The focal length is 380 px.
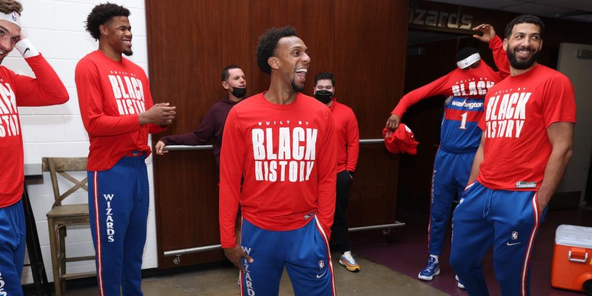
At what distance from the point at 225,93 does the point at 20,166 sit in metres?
1.70

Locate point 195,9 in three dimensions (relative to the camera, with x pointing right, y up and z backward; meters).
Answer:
(-0.77, 1.06, -2.93)

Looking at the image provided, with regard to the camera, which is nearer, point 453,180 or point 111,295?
point 111,295

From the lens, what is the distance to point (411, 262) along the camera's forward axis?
135 inches

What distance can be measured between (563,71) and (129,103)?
524 centimetres

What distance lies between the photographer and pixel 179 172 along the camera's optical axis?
3041 mm

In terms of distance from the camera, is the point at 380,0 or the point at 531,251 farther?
the point at 380,0

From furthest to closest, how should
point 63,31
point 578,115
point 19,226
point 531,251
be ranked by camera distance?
point 578,115
point 63,31
point 531,251
point 19,226

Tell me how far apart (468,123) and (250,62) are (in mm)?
1798

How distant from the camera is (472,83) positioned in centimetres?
294

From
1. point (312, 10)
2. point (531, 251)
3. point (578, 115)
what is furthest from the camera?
point (578, 115)

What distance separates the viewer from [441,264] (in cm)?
338

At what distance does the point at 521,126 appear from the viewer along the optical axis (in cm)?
195

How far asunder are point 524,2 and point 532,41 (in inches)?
114

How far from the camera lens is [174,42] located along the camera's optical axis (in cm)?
290

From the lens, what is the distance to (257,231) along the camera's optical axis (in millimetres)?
1550

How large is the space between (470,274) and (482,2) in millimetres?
3439

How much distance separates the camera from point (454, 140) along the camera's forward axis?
297cm

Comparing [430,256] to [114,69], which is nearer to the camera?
[114,69]

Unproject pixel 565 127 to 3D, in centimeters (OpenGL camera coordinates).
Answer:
(130, 10, -184)

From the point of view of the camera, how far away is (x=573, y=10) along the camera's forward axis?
4648mm

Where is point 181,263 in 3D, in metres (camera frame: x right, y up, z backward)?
(-0.94, -0.95, -3.13)

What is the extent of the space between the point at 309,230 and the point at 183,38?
2011 millimetres
